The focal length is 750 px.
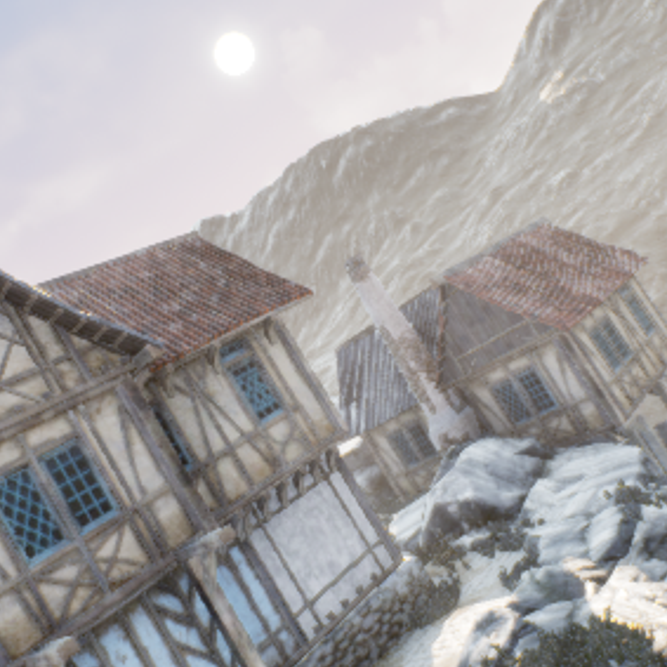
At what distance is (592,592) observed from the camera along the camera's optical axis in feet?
39.7

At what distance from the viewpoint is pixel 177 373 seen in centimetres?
1443

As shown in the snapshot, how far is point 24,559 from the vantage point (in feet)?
34.3

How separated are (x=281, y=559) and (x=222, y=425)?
2875 millimetres

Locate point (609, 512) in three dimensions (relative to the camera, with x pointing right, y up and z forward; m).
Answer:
(5.14, -3.37, 14.55)

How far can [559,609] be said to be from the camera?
39.1 feet

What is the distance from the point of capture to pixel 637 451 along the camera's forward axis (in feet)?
58.5

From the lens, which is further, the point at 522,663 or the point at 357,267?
the point at 357,267

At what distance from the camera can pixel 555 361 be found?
21377 mm

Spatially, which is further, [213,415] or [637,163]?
[637,163]

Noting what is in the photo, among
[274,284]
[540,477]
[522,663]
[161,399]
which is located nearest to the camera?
[522,663]

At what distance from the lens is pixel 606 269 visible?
2445 cm

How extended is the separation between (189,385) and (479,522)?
27.3 feet

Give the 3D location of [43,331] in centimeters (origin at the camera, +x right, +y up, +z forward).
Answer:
(-471, 4, 1197)

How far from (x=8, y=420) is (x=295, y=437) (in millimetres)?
6051

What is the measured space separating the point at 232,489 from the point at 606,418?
38.0 ft

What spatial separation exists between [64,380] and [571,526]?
985 cm

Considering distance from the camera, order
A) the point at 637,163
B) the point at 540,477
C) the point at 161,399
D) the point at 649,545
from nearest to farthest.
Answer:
the point at 649,545 → the point at 161,399 → the point at 540,477 → the point at 637,163

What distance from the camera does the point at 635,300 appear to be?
977 inches

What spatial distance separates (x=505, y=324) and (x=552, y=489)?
5.59 metres

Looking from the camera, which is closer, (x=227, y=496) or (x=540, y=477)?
(x=227, y=496)

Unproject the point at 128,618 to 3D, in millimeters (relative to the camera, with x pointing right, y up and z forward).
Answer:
(-3078, -4246, 11151)

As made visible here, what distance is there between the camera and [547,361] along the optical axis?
21.5 meters
